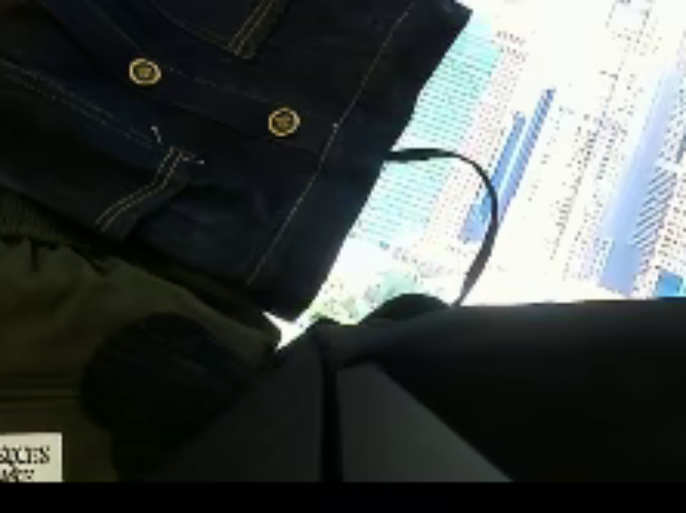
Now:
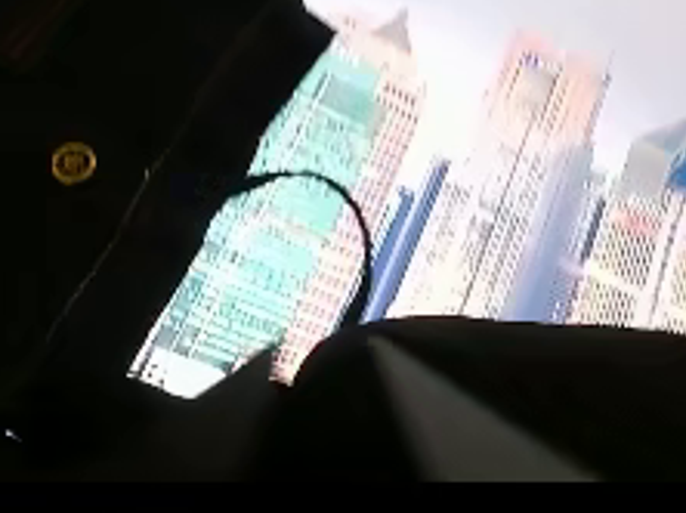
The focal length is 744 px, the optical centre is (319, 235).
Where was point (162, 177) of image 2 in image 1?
[345, 131]
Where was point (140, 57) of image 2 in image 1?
[323, 44]
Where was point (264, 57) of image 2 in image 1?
[417, 35]
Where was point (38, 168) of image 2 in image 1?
[256, 130]
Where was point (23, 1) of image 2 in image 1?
[235, 12]
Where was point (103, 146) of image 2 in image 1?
[301, 112]
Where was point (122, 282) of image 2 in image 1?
[322, 207]
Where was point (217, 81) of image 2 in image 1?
[382, 57]
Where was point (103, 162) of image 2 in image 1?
[301, 123]
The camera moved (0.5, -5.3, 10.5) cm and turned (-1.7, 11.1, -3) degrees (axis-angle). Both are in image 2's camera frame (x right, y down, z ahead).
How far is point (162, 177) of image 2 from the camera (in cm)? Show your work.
Same point in image 1: (345, 131)
Lens distortion: small
Without the rotation = (345, 131) rotated by (1.7, -11.1, 3) degrees = (206, 105)
Shift in y = 105 - 177 = -72 px
Pixels from centre = 105 - 235 = -130 px
Depth = (focal length * move down - pixels from centre * move ahead) / shift = (744 * (-5.3) - (-130) * 10.5) / (-72) = (-3943.2 - (-1365)) / (-72) = -2578.2 / (-72) = 35.8 cm
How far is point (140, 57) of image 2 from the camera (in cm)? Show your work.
Same point in image 1: (323, 44)
Lens distortion: small
Without the rotation = (323, 44) rotated by (1.7, -11.1, 3) degrees = (188, 13)
Shift in x = 188 - 140 = 48 px
Pixels from centre = 188 - 319 = -131 px
Depth = (focal length * move right - pixels from centre * move ahead) / shift = (744 * 0.5 - (-131) * 10.5) / 48 = (372 - (-1375.5)) / 48 = 1747.5 / 48 = 36.4 cm
